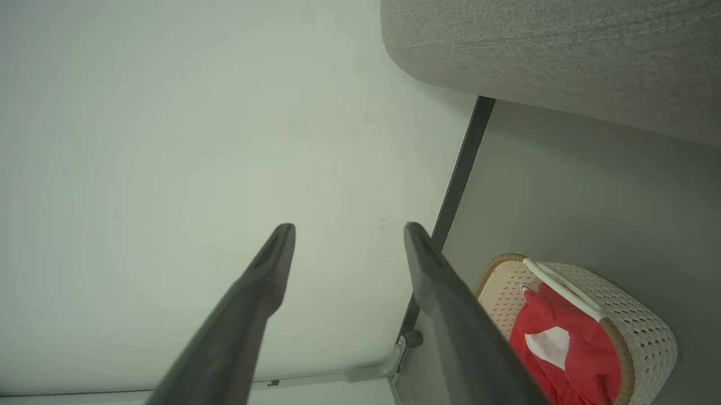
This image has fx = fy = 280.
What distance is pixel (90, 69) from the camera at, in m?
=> It's 0.421 meters away.
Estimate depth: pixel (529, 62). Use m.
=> Roughly 0.200 meters.
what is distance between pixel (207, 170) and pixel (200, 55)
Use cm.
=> It's about 20.7 centimeters.
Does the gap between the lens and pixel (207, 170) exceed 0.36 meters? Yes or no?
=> Yes
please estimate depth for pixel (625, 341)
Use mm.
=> Looks like 269 millimeters.
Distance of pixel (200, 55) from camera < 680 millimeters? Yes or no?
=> Yes
